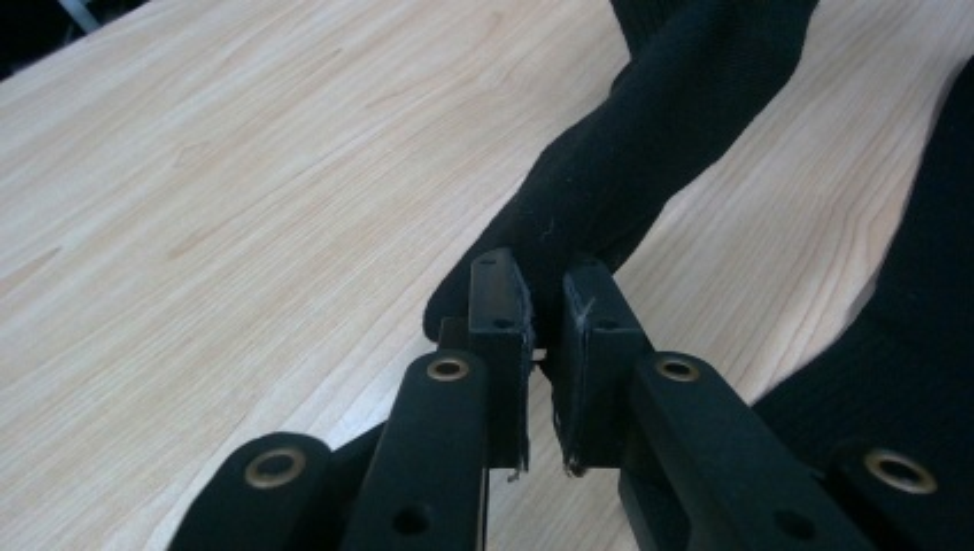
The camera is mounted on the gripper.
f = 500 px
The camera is 15.7 centimetres above the table.
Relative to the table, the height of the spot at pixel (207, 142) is 0.0 centimetres.
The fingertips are 5.7 centimetres off the table.
